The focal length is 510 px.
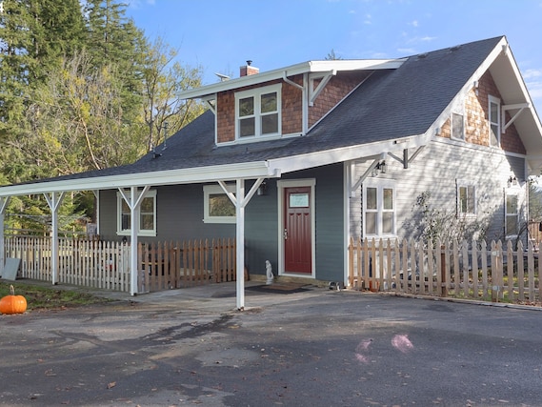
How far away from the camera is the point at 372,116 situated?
13.0 m

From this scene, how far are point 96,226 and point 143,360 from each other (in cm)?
1388

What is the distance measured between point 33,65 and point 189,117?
13320mm

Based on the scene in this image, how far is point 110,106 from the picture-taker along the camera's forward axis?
2783 centimetres

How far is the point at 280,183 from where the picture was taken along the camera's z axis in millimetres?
12840

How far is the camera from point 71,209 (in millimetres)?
25709

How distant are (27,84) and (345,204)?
3147 cm

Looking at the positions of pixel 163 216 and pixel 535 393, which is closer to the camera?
pixel 535 393

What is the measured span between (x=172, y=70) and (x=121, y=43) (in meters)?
13.9

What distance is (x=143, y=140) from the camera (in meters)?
28.8

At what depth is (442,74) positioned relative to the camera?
46.5 ft

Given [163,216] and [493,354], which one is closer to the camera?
[493,354]

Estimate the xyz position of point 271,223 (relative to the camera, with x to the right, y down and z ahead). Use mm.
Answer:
(-1, 509, 13079)

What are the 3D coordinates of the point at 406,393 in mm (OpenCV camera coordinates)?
(1265, 1773, 4820)

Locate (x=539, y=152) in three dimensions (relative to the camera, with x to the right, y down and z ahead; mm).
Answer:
(9272, -1743, 17848)

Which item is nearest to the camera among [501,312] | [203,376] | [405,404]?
[405,404]

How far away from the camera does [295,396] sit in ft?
15.5

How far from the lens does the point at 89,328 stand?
7.83m

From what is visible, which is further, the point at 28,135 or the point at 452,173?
the point at 28,135

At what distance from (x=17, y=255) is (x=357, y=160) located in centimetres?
1029

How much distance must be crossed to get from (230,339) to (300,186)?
6.06 meters

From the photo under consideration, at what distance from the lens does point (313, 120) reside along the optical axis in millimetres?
13538

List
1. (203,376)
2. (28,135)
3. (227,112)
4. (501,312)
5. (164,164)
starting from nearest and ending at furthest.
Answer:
(203,376) → (501,312) → (164,164) → (227,112) → (28,135)
